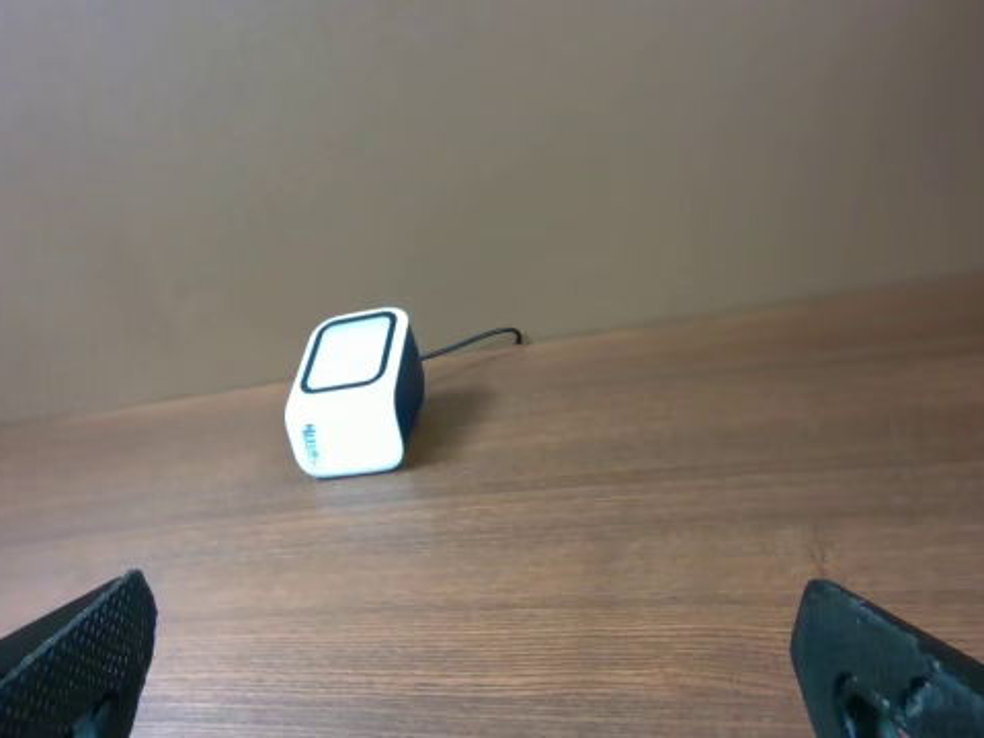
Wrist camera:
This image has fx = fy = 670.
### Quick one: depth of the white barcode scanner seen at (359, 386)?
0.492 metres

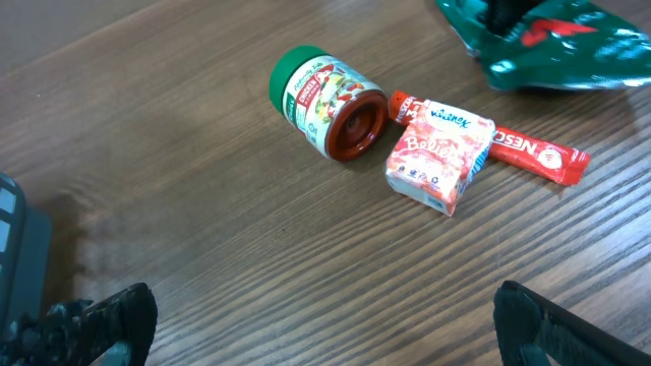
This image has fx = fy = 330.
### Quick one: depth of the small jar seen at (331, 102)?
0.229 metres

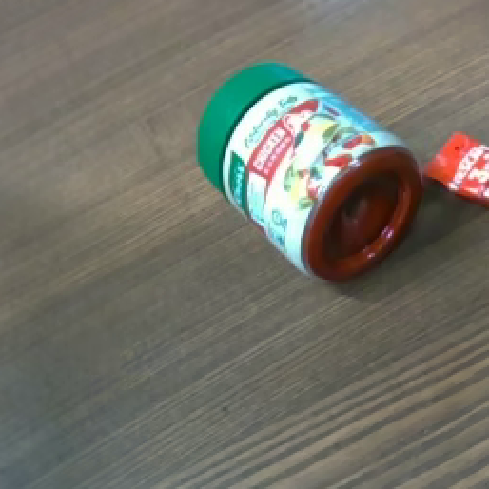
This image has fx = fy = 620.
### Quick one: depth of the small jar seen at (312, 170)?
0.229 metres

